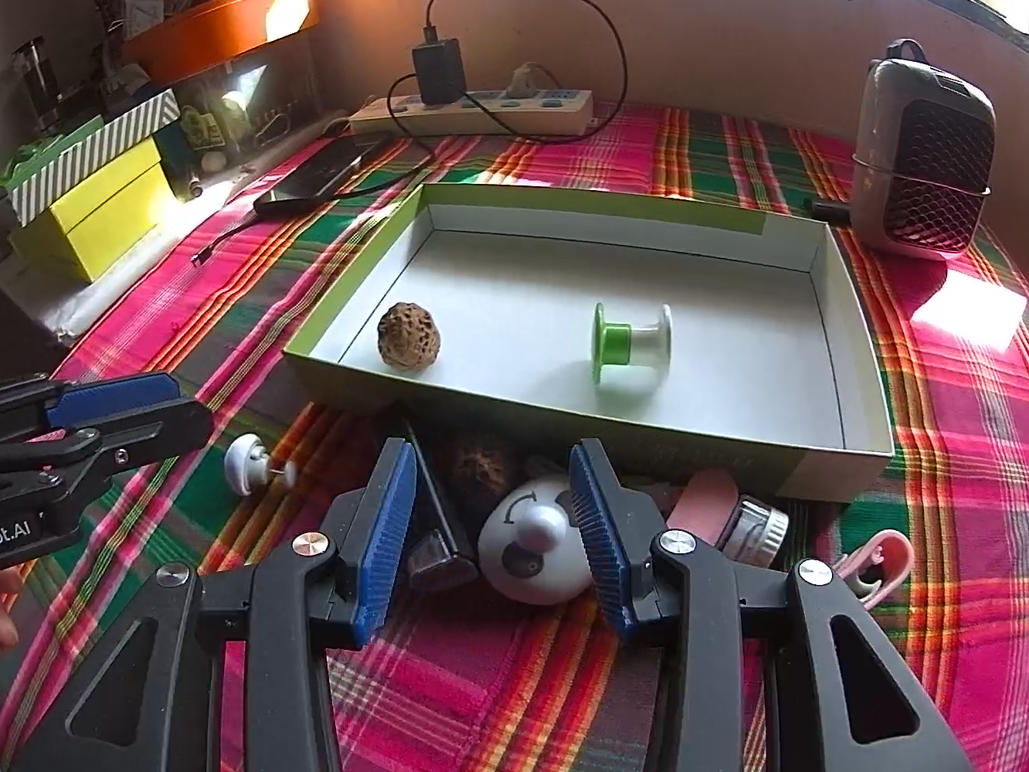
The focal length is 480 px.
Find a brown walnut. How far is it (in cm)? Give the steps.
Position in the image: (409, 334)
Opposite edges: (377, 337), (440, 337)
Apparent span = 440 - 377 = 63 px
Actual span: about 2.8 cm
Distance = focal length * actual span / apparent span = 480 * 2.8 / 63 = 21.3 cm
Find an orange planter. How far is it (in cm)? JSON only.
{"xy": [222, 20], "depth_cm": 37.5}
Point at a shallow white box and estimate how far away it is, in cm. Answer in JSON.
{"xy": [855, 310], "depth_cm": 16.2}
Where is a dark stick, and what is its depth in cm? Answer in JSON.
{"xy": [434, 530], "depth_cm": 13.4}
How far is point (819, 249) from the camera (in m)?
0.211
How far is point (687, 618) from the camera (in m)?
0.058
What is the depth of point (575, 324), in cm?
22.5
